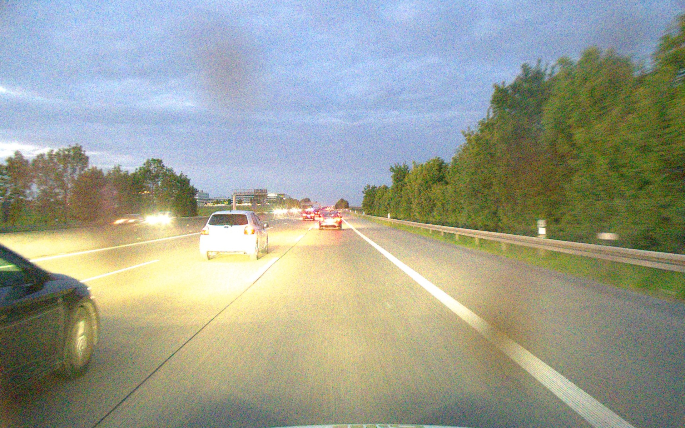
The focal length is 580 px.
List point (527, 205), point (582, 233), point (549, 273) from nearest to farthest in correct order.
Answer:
1. point (549, 273)
2. point (582, 233)
3. point (527, 205)

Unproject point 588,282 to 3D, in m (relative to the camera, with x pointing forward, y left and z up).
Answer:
(12.71, -5.44, -1.45)

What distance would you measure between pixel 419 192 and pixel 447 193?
1016cm

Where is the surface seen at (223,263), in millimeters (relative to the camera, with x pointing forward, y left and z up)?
(17256, 3535, -1395)

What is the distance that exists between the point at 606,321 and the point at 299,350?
4.64 meters

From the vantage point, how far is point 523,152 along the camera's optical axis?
29.1 m

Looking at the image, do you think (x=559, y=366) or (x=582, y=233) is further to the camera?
(x=582, y=233)

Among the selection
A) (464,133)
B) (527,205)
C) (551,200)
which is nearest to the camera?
(551,200)

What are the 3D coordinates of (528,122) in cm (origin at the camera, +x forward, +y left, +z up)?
(3118, -1010, 476)

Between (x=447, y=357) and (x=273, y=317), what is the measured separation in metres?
3.09

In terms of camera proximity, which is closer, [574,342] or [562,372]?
[562,372]

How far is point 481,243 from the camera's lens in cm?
2558

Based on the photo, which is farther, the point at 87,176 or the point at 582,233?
the point at 87,176

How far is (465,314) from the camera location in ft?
28.6

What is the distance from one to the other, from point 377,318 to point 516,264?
10004 mm

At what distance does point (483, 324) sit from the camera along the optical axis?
798cm

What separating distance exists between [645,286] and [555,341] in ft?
19.2

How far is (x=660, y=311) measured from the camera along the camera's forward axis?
903 centimetres

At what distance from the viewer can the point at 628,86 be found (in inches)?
796

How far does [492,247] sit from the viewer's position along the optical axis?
23280 mm

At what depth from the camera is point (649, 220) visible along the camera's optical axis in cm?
1702

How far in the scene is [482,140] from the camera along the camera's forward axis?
118 ft

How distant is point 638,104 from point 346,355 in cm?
1552
